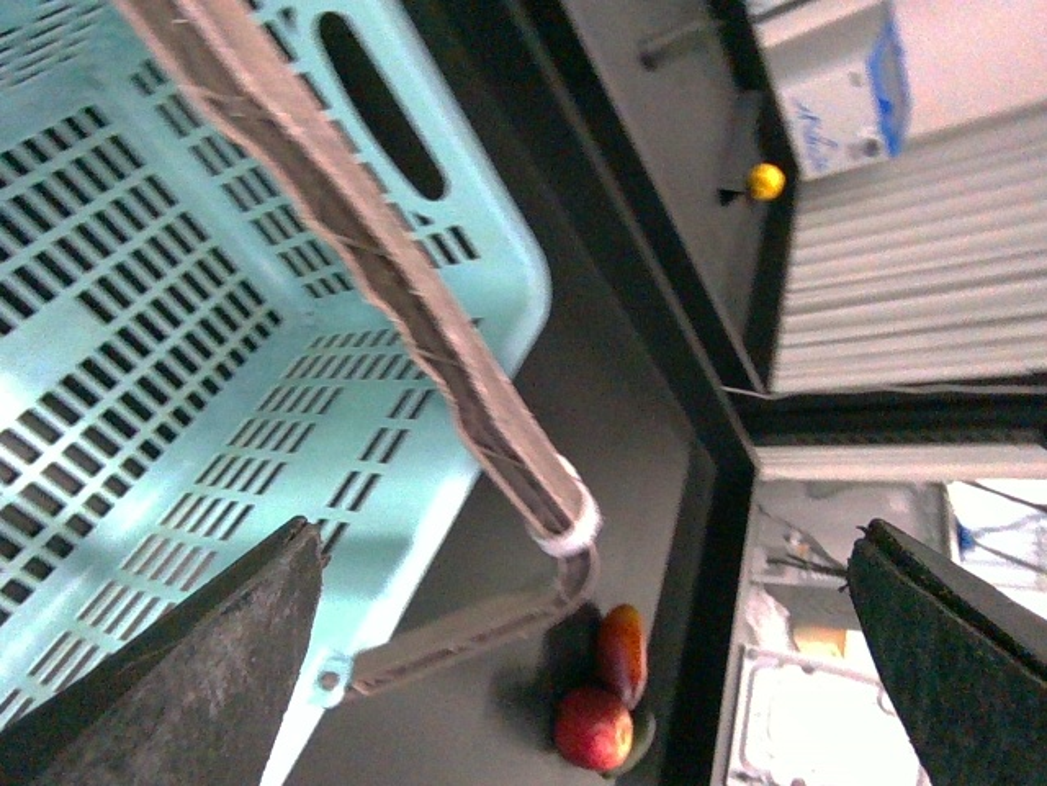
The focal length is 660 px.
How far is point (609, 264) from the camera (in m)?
0.83
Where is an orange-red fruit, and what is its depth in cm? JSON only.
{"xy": [619, 639], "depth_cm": 73.6}
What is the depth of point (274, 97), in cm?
13.6
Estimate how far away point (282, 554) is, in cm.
8.7
